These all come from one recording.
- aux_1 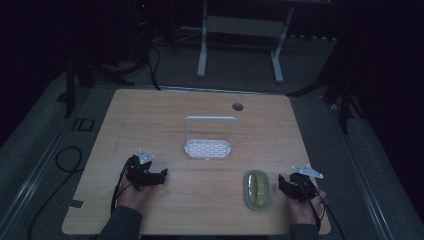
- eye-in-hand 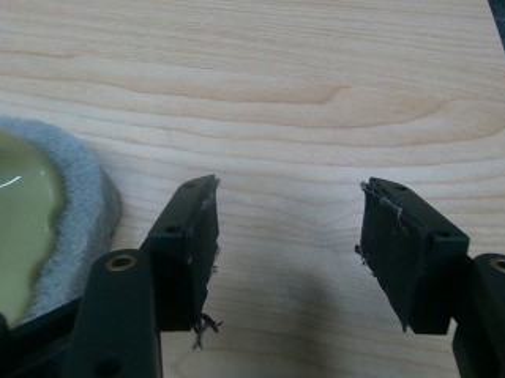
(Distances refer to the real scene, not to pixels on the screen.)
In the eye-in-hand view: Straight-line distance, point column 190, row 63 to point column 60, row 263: 11 centimeters.
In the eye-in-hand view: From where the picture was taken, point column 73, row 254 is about 10 centimeters away.
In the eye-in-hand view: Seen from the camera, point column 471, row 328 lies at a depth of 6 centimeters.
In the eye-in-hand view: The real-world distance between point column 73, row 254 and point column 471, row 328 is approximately 10 centimeters.
